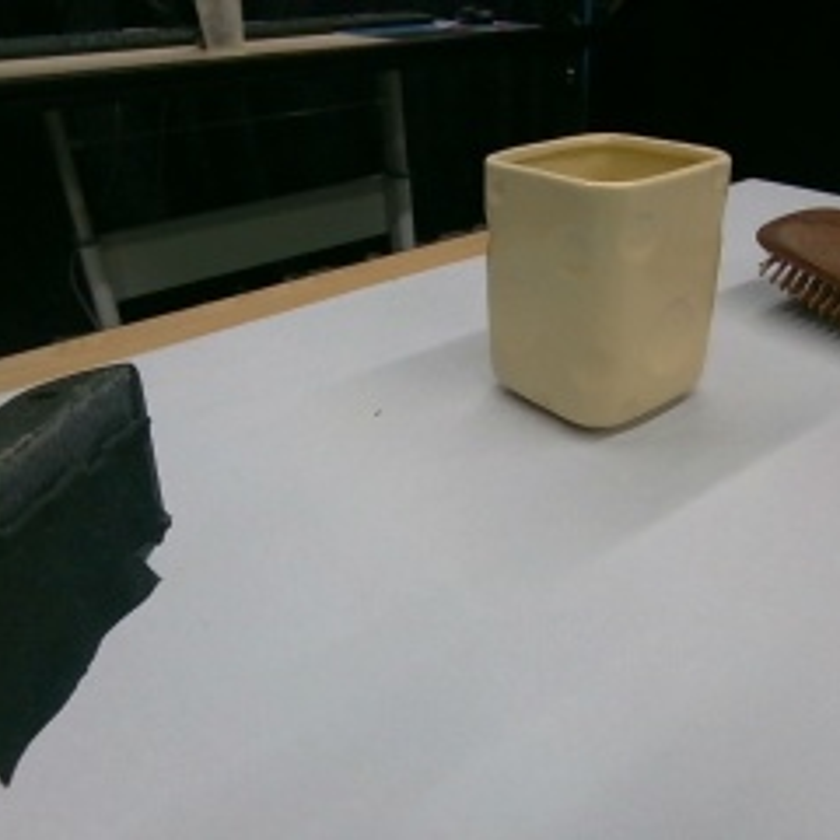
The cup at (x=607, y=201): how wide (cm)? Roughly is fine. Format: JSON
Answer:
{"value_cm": 10}
